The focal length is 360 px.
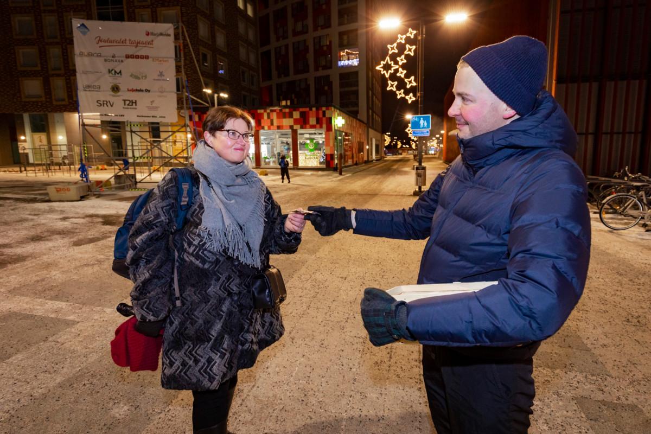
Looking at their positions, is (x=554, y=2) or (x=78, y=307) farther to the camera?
(x=554, y=2)

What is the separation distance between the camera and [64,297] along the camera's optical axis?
14.6ft

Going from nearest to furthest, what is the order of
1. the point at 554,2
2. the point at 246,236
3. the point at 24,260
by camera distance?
the point at 246,236
the point at 24,260
the point at 554,2

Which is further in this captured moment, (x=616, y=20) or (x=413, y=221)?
(x=616, y=20)

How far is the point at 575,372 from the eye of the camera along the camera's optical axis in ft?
9.36

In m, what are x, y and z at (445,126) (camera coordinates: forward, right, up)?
(44.22, 14.77, 11.16)

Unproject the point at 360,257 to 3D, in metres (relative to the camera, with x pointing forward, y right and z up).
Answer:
(6.07, 0.59, -0.69)

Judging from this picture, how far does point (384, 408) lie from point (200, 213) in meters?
1.84

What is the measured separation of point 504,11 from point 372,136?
38859mm

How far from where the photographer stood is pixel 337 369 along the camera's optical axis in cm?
295

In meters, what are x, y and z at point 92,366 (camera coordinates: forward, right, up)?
(3.02, -1.96, -1.26)

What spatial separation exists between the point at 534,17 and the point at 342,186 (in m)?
9.44

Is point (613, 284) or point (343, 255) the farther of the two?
point (343, 255)

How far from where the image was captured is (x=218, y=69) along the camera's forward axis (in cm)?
3703

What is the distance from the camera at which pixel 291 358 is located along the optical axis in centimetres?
312

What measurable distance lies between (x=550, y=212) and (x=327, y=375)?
2334 mm

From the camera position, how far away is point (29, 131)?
36500 millimetres

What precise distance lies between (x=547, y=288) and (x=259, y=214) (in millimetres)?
1558

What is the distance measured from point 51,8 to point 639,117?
4568 cm

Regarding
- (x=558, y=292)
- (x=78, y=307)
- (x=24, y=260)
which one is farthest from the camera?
(x=24, y=260)

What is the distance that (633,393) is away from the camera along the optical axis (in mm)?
2598

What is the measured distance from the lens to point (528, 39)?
135cm

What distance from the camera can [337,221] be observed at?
2.23 metres
